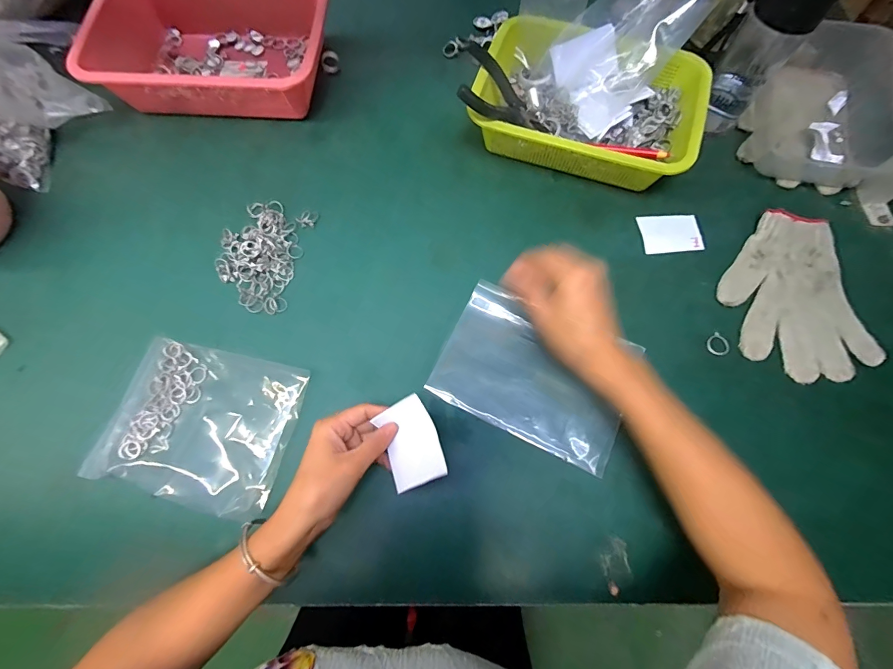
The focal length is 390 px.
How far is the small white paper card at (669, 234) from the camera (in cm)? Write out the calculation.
Edges: (641, 236), (700, 231)
Actual span: about 7.4 cm
Span in the image = sqrt((700 - 641)^2 + (236 - 231)^2) = 59 px
Distance = focal length * actual span / span in the image = 390 * 7.4 / 59 = 48.9 cm
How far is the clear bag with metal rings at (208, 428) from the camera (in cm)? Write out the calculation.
Edges: (118, 405), (283, 453)
Actual span: about 17.4 cm
Span in the image = sqrt((283 - 118)^2 + (453 - 405)^2) = 172 px
Distance = focal length * actual span / span in the image = 390 * 17.4 / 172 = 39.5 cm
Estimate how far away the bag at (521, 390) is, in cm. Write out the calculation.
Edges: (445, 341), (619, 426)
Actual span: about 21.0 cm
Span in the image = sqrt((619 - 445)^2 + (426 - 341)^2) = 194 px
Distance = focal length * actual span / span in the image = 390 * 21.0 / 194 = 42.2 cm
